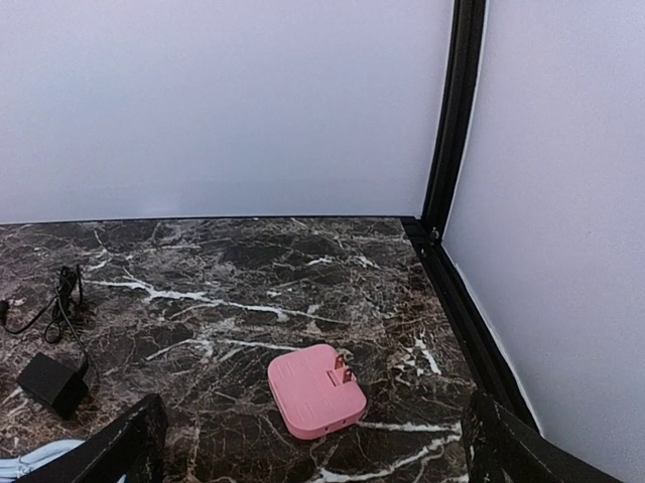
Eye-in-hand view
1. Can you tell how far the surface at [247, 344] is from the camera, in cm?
I'd estimate 27.1 centimeters.
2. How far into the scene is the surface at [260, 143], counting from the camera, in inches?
It's roughly 16.5 inches from the lens.
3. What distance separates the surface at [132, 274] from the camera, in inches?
Roughly 13.2 inches from the viewpoint.
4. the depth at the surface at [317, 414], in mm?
I'd estimate 205 millimeters.
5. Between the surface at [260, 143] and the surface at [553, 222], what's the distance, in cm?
Estimated: 34.0 centimeters.
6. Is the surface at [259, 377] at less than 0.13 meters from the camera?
No.
